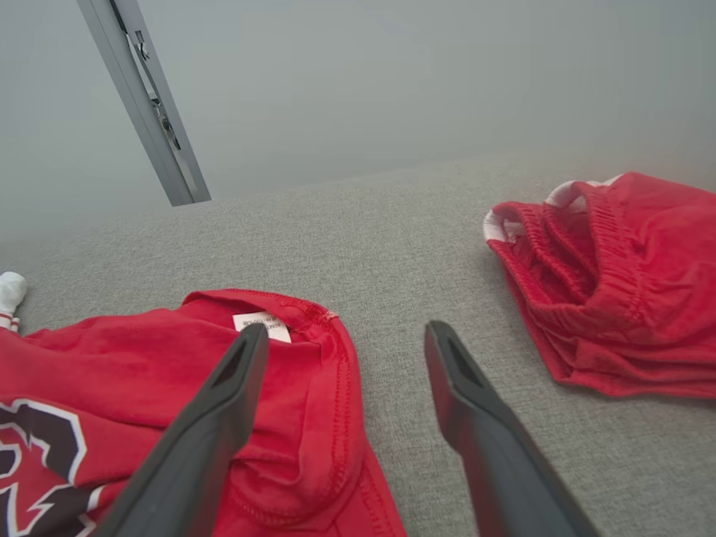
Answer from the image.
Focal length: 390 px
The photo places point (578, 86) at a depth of 24.7 in.
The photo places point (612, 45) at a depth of 23.5 in.
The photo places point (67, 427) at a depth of 5.0 in.
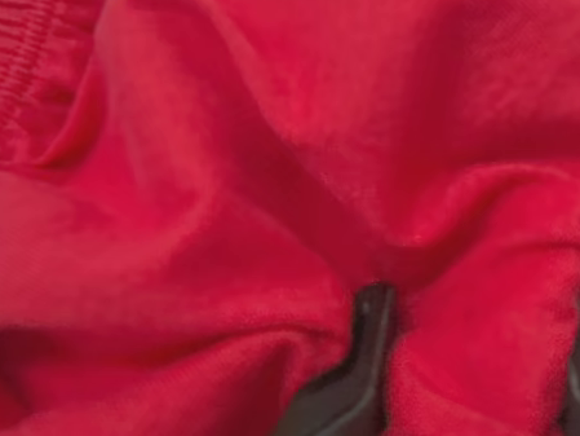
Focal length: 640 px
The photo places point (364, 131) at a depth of 3.6 in.
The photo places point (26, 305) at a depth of 4.0 in.
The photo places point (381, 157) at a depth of 3.6 in.
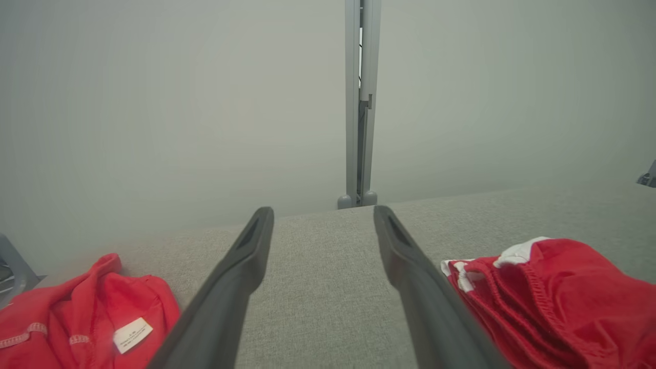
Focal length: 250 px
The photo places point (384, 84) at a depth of 23.2 in.
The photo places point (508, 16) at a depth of 21.3 in.
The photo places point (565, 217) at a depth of 14.0 in.
